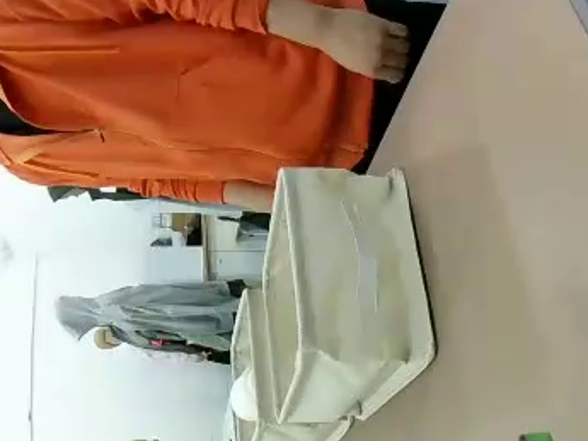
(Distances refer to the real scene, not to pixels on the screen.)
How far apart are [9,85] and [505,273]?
780mm

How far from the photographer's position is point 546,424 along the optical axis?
1.270ft

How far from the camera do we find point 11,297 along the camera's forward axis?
19.539 feet

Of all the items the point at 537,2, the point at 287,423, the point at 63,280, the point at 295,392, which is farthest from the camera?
the point at 63,280

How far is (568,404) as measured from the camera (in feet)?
1.197

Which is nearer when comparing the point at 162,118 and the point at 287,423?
the point at 287,423

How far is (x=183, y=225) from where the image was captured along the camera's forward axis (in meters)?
5.191

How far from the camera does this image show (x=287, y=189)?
0.631m

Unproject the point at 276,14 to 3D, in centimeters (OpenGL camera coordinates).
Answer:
(-2.8, 29.1, -84.4)

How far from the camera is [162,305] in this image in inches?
112.37

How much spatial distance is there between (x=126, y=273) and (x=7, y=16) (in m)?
5.707

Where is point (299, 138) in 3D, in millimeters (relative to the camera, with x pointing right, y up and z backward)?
(7, 131, -986)

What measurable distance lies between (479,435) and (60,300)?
9.881 ft

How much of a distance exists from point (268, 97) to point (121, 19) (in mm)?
254

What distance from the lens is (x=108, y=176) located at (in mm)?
1047

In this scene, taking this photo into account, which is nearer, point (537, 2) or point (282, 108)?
point (537, 2)

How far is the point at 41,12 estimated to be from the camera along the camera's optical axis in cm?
85.3

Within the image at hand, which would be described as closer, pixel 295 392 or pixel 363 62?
pixel 295 392

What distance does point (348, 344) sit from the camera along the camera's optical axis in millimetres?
559

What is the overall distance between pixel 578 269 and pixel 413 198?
28.1 centimetres

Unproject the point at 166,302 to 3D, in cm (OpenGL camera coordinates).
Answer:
(-60.4, -37.4, -285.8)

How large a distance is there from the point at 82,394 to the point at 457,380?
563.3cm

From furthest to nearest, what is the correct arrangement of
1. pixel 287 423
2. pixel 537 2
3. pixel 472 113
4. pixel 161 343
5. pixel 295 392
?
1. pixel 161 343
2. pixel 287 423
3. pixel 295 392
4. pixel 472 113
5. pixel 537 2
